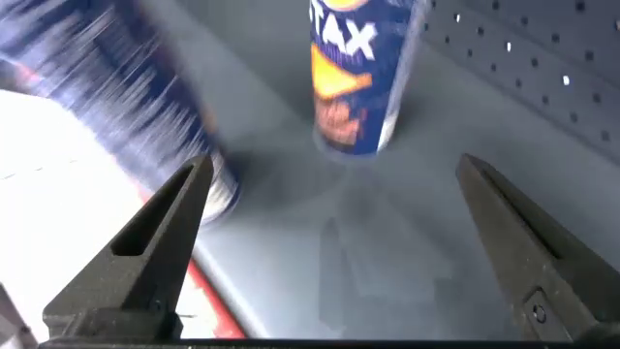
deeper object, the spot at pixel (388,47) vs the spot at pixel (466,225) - The spot at pixel (466,225).
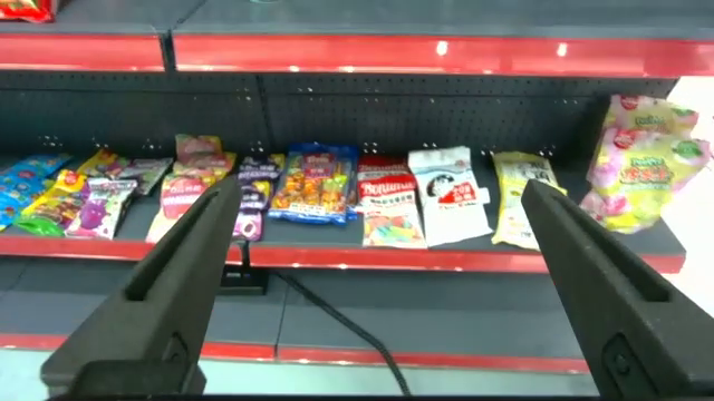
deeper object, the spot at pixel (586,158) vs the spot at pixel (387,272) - The spot at pixel (387,272).
